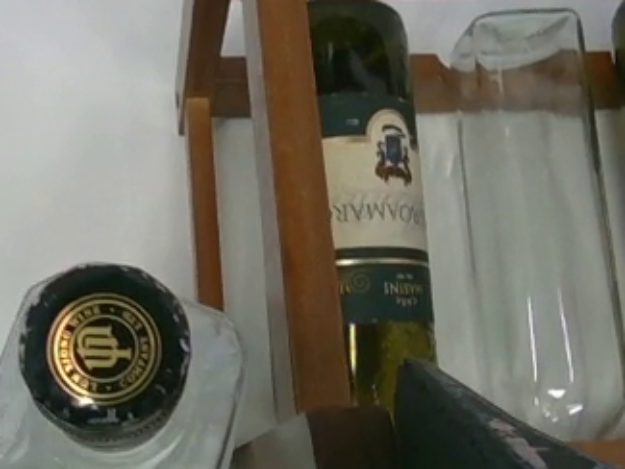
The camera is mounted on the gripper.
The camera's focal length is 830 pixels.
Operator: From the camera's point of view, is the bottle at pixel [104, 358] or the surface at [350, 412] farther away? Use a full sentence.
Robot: Between the surface at [350, 412] and the bottle at pixel [104, 358], the greater distance from the camera belongs to the surface at [350, 412].
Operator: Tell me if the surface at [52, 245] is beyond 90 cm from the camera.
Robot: no
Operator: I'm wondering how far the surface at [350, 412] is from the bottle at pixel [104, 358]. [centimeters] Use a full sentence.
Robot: The 3D distance between the bottle at pixel [104, 358] and the surface at [350, 412] comes to 4.6 cm.
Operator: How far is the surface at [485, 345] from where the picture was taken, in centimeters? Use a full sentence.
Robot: In this image, the depth of the surface at [485, 345] is roughly 43.0 cm.
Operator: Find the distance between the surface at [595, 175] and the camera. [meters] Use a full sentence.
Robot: The distance between the lens and the surface at [595, 175] is 0.476 m.
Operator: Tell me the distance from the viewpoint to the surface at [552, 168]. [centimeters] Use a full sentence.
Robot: Measured from the camera, the surface at [552, 168] is 47.5 cm away.
